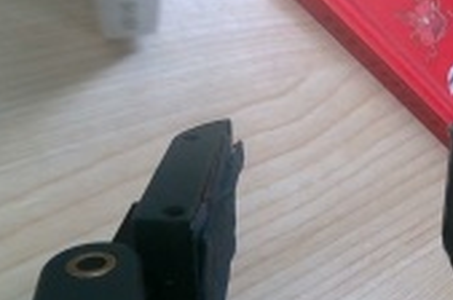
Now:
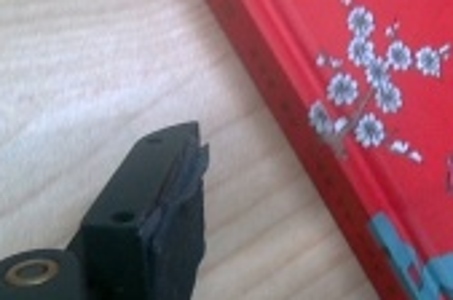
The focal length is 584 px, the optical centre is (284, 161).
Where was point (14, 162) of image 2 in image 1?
[300, 95]
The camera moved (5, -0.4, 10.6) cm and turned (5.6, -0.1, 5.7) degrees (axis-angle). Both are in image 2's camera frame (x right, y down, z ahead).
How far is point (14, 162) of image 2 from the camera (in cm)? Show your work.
Same point in image 1: (300, 95)
Lens distortion: small
Without the rotation = (300, 95) rotated by (-5.6, 0.1, -5.7) degrees = (297, 151)
Parallax in x = 297 − 14 = 283 px
Pixels from centre = 297 − 284 = 13 px
Depth = (focal length × move right − pixels from centre × move ahead) / parallax = (584 × 5 − 13 × 10.6) / 283 = (2920 − 137.8) / 283 = 2782.2 / 283 = 9.8 cm
